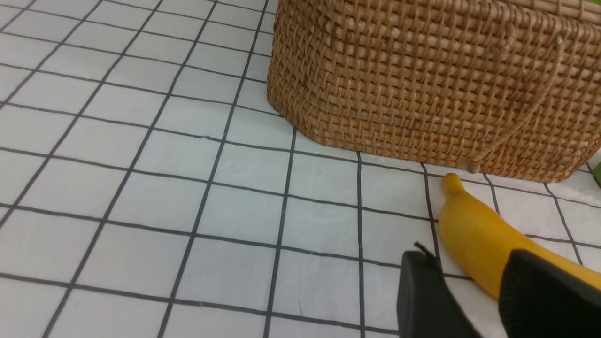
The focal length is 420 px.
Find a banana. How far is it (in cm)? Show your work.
Pixel: (474, 239)
Edges: (483, 290), (521, 234)
Size in pixels = √((521 - 483)² + (290 - 234)²) = 68 px
True size ≈ 3.7 cm
Depth = focal length × true size / size in pixels = 420 × 3.7 / 68 = 22.9 cm
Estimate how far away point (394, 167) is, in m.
0.30
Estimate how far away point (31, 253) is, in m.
0.21
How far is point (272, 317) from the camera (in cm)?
20.8
